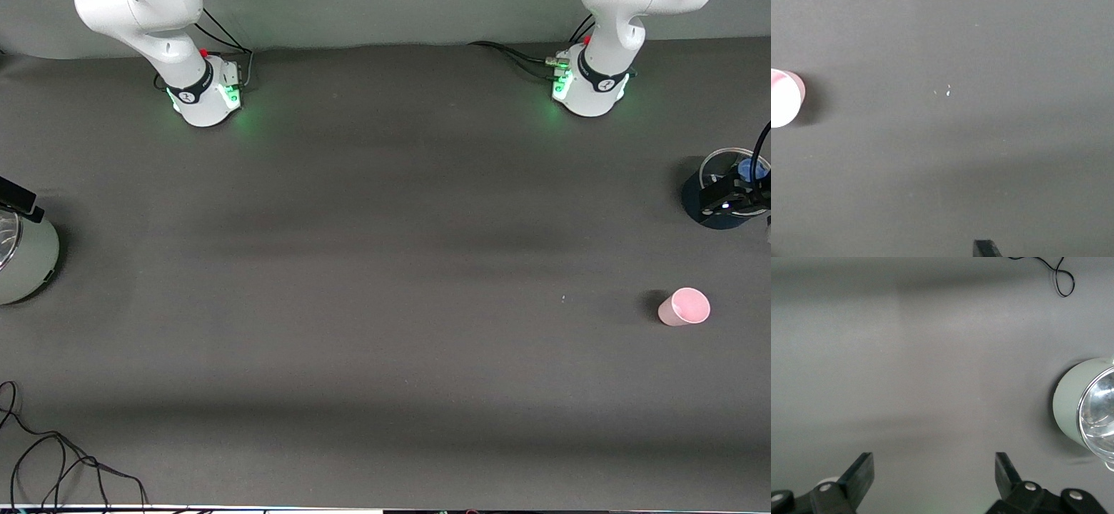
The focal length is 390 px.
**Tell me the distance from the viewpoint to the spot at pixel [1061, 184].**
around 63.6 cm

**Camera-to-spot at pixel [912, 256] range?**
around 63.1 cm

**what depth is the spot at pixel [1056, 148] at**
around 62.1 cm

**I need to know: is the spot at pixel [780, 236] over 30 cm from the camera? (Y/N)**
Y

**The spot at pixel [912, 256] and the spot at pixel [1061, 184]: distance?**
around 25.8 cm

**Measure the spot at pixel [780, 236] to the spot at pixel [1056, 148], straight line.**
around 45.0 cm

